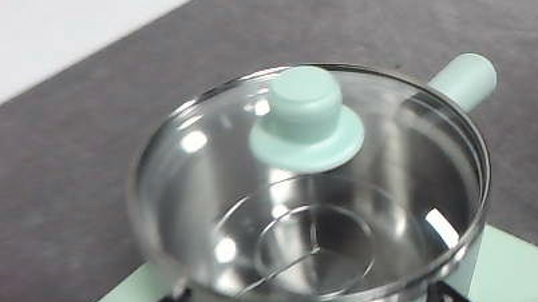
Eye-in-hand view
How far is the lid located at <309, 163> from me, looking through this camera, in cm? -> Approximately 24.6 centimetres.
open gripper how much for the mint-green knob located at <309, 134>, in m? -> Looks like 0.042 metres.
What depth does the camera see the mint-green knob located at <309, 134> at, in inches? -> 9.7 inches from the camera.
